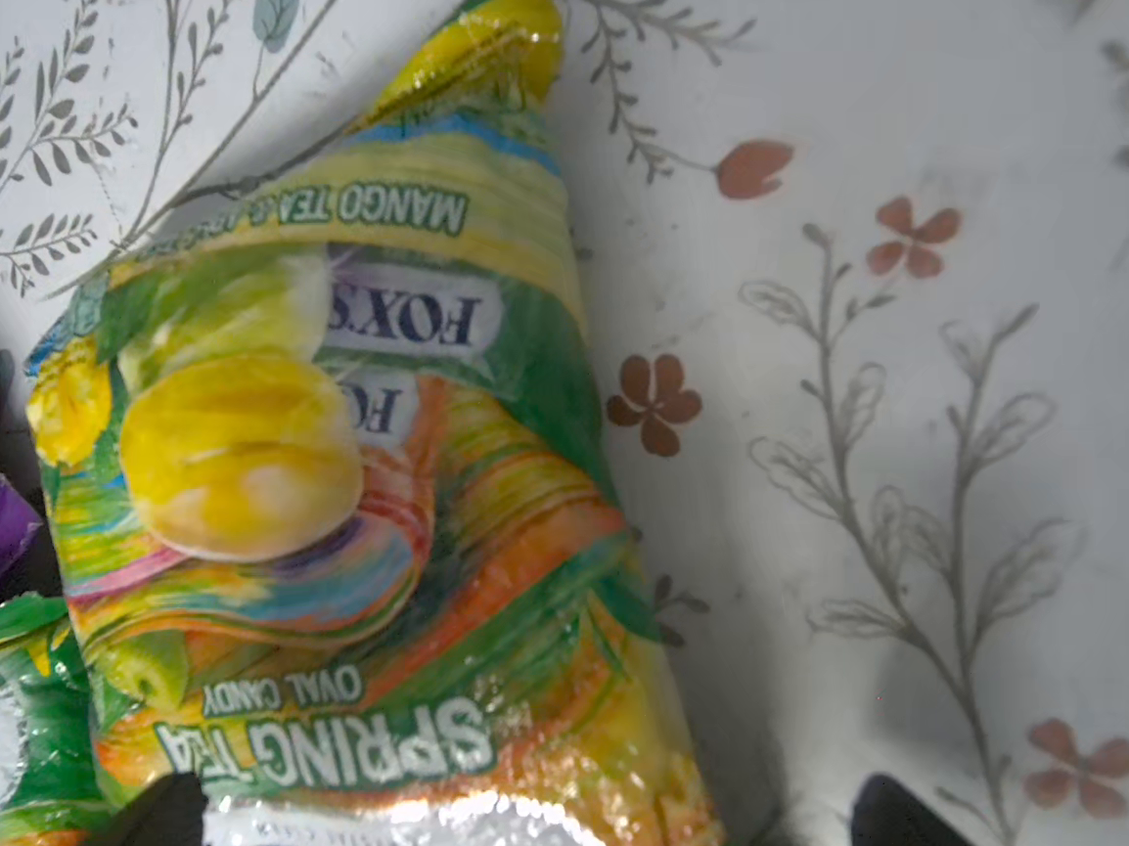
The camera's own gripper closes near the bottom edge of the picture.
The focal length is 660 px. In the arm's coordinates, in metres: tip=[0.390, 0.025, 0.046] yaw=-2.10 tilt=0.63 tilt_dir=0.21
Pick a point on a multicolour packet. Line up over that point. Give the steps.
Multicolour packet: at (349, 561)
Where the gripper would land: (524, 805)
Gap right in the image ~ -0.027 m
Gap up in the image ~ 0.032 m
Image right, in the arm's axes = (cos(yaw), sin(yaw)) = (cos(-2.10), sin(-2.10)) = (-0.505, -0.863)
Image up, in the arm's axes = (-sin(yaw), cos(yaw)) = (0.863, -0.505)
Move = gap right * image right + gap up * image up = -0.027 * (-0.505, -0.863) + 0.032 * (0.863, -0.505) = (0.041, 0.007) m
Goal = tip + move = (0.390, 0.025) + (0.041, 0.007) = (0.431, 0.032) m
Length of the move = sqrt(0.041**2 + 0.007**2) = 0.042 m
Lined up already (within 0.02 m)? 0.042 >= 0.02, so no
